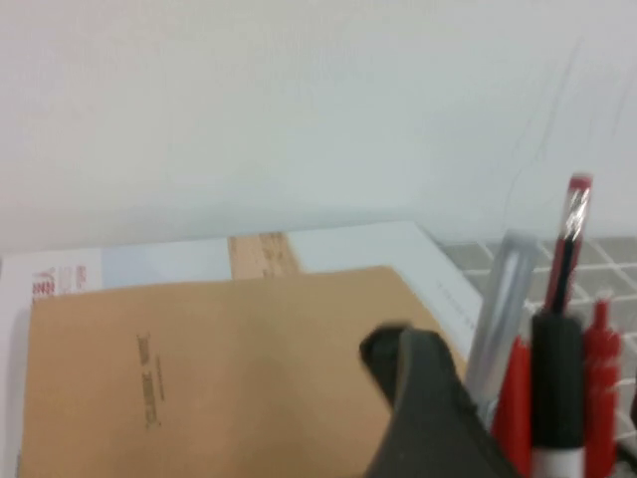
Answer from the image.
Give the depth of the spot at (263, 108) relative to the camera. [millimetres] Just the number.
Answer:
390
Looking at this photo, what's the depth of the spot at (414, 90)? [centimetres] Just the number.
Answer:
40.4
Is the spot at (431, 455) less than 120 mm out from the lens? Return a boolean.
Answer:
True
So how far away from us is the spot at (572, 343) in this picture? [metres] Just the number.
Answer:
0.175
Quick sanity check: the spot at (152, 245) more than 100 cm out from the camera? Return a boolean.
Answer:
False
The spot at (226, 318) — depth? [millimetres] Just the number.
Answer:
356
